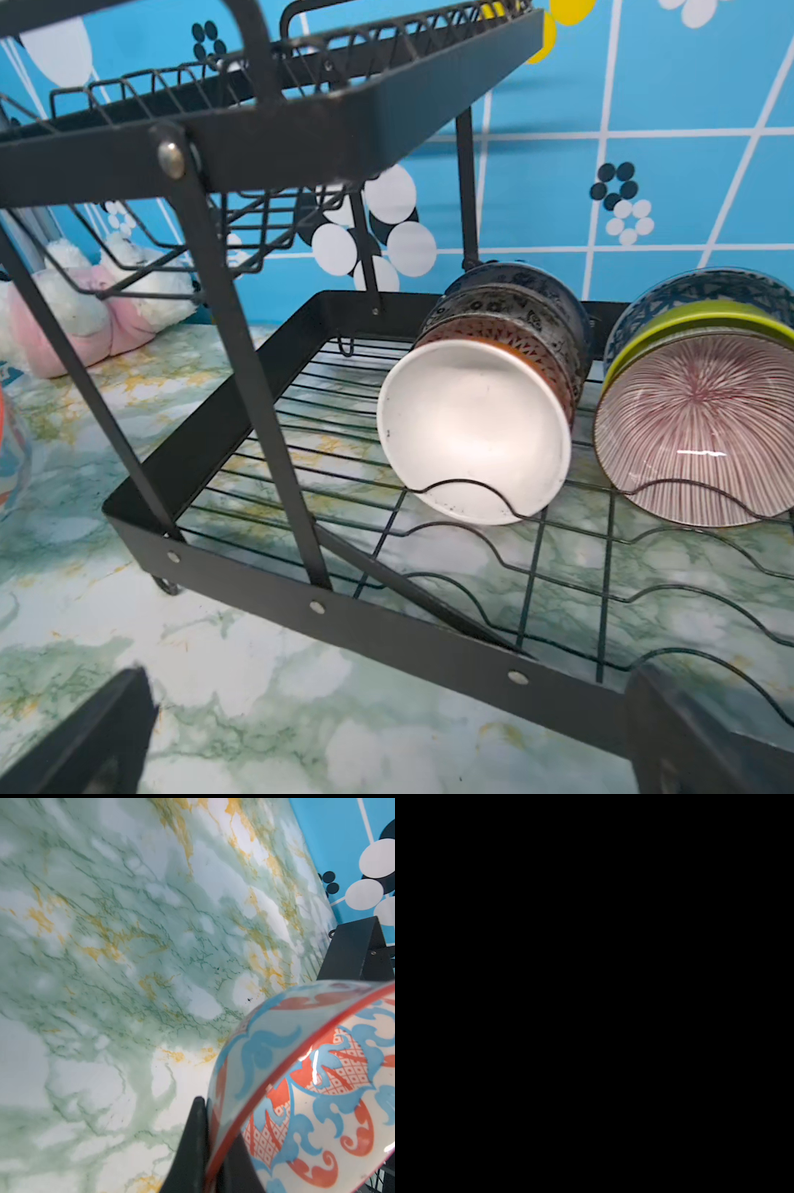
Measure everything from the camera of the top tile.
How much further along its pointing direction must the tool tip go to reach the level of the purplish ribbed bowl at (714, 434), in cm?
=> 19 centimeters
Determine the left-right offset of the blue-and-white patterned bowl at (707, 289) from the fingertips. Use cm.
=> 19 centimeters right
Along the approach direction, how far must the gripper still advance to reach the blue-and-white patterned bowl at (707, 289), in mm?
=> 228 millimeters
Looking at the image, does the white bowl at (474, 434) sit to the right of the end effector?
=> yes
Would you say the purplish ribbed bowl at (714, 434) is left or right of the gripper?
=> right
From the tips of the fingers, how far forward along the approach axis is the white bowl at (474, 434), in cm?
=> 23 centimeters
